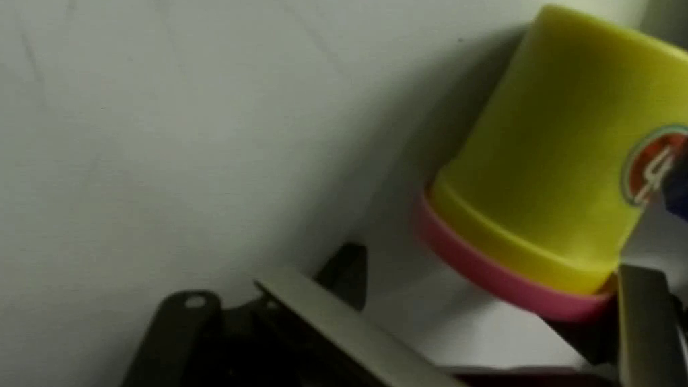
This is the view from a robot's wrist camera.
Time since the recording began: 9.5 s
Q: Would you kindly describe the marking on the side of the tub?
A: It has a round red emblem with a white symbol in it.
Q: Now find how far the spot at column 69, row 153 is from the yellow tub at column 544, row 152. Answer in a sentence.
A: I'd say 0.118 meters.
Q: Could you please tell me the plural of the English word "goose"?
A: Geese
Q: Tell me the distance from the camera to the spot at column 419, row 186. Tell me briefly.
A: Approximately 0.147 meters.
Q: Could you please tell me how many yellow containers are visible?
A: There is one yellow container.
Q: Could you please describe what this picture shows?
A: A yellow tub with a pink rim at one end is tilted against a plain pale surface, with dark gripper parts along the bottom of the view.
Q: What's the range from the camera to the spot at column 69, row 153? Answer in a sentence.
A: The camera is 0.132 meters from the spot at column 69, row 153.
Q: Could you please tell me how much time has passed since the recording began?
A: 9.5 seconds
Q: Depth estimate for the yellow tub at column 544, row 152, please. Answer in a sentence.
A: The depth is 0.099 meters.
